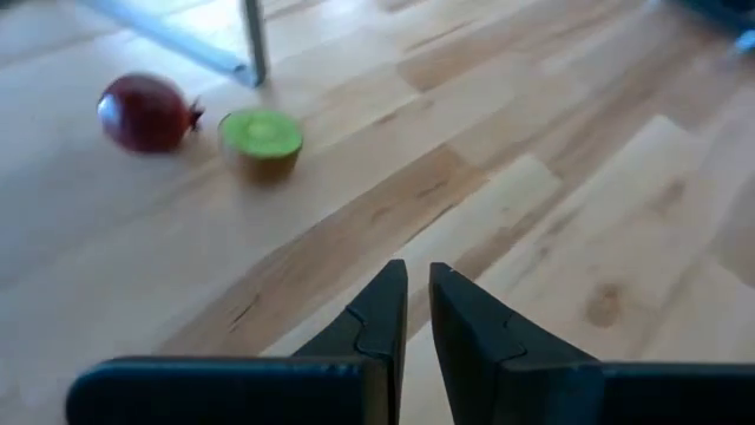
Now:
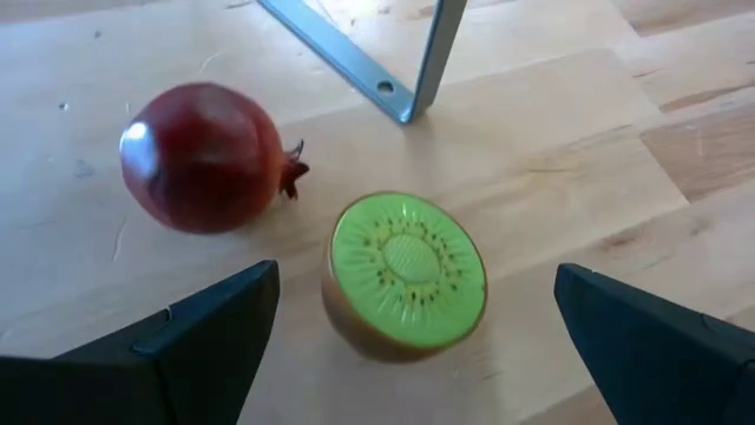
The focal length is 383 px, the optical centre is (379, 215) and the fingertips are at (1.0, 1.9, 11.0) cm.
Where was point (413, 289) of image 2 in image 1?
[268, 139]
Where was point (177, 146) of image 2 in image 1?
[131, 103]
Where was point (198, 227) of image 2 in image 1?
[149, 147]
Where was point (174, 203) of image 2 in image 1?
[135, 133]
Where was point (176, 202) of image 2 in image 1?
[136, 132]
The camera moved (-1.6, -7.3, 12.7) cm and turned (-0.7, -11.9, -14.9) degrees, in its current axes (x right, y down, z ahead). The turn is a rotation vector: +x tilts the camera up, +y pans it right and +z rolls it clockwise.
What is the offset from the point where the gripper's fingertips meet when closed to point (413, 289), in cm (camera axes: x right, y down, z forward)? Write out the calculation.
In image 1: (268, 139)
Lens distortion: small
Corrected for the turn = (268, 139) rotated by (0.7, 11.9, 14.9) degrees = (372, 121)
Shift in y = 121 - 289 = -168 px
Pixels from centre = 121 - 215 = -94 px
Depth = (focal length * move down - pixels from centre * move ahead) / shift = (383 * (-7.3) - (-94) * 12.7) / (-168) = (-2795.9 - (-1193.8)) / (-168) = -1602.1 / (-168) = 9.5 cm
Right of the camera = (x - centre x) * depth / focal length = (413 - 379) * 9.5 / 383 = 0.8 cm
Down from the camera = (y - centre y) * depth / focal length = (289 - 215) * 9.5 / 383 = 1.8 cm
From the fingertips = (right, down, depth) - fingertips = (0.8, 1.8, 9.5) - (1.0, 1.9, 11.0) = (-0.2, -0.1, -1.5) cm
If I closed now, would that point be between the fingertips? yes
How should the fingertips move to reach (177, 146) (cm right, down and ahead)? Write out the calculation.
In image 1: (131, 103)
Lens distortion: small
Corrected for the turn = (131, 103) rotated by (0.7, 11.9, 14.9) degrees = (263, 64)
Shift in x = 263 - 177 = 86 px
Pixels from centre = 263 - 379 = -116 px
Depth = (focal length * move right - pixels from centre * move ahead) / shift = (383 * (-1.6) - (-116) * 12.7) / 86 = (-612.8 - (-1473.2)) / 86 = 860.4 / 86 = 10.0 cm
Right of the camera = (x - centre x) * depth / focal length = (177 - 379) * 10.0 / 383 = -5.3 cm
Down from the camera = (y - centre y) * depth / focal length = (146 - 215) * 10.0 / 383 = -1.8 cm
From the fingertips = (right, down, depth) - fingertips = (-5.3, -1.8, 10.0) - (1.0, 1.9, 11.0) = (-6.3, -3.7, -1.0) cm
If I closed now, would that point be between the fingertips? no
